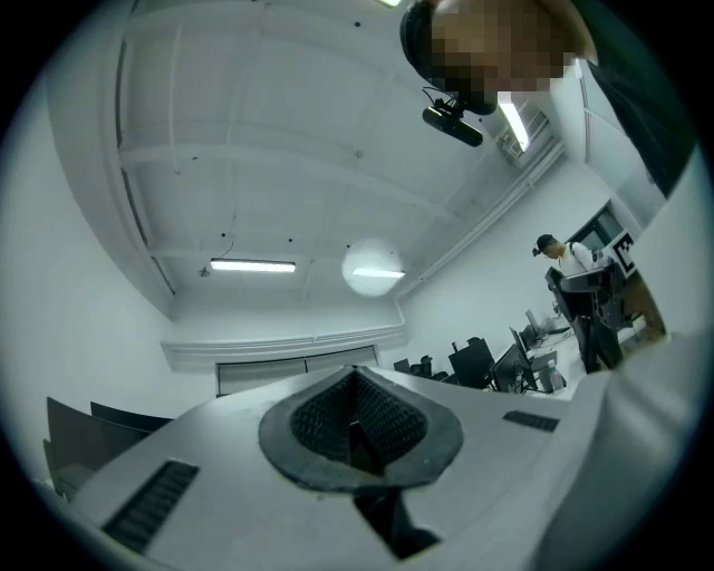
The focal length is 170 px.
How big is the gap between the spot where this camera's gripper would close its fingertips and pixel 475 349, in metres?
1.641

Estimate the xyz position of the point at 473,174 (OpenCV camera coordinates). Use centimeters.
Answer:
(215.2, -203.6, 240.4)

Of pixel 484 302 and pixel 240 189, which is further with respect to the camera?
pixel 484 302

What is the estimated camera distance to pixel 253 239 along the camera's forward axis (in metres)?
2.441

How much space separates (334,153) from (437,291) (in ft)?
11.541

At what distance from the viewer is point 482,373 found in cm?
113.0

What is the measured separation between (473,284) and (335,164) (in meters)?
3.344

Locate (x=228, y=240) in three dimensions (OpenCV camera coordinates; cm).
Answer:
(-206.3, -71.5, 227.7)

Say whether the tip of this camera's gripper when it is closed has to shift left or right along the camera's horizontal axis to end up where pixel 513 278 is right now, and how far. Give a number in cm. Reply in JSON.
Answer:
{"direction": "right", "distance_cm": 287.6}

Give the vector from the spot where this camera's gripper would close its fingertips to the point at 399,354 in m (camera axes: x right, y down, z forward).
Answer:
(1.203, 1.895, 4.333)

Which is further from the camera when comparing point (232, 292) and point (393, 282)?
point (393, 282)

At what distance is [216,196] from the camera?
1.704 m

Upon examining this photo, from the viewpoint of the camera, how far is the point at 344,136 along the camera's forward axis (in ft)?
5.333

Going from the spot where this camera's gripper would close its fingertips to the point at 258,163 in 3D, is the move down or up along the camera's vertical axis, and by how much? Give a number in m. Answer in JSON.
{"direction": "up", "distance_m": 1.518}

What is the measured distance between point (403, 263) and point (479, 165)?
268.5 cm

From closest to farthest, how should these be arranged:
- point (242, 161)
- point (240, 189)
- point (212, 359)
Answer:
point (242, 161) < point (240, 189) < point (212, 359)

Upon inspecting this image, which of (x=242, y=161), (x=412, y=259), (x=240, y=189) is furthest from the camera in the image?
(x=412, y=259)

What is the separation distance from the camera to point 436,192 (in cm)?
263.4

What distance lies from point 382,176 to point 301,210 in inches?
50.73

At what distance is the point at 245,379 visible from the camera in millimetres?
2790

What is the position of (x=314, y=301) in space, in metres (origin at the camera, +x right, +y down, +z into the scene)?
(-0.976, 0.389, 3.774)

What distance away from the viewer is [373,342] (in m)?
4.248

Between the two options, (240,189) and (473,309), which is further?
(473,309)

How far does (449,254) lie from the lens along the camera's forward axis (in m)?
3.335

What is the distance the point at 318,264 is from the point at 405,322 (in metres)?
2.778

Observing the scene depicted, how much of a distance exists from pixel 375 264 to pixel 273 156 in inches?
114.65

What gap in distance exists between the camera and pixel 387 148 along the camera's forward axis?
1860 millimetres
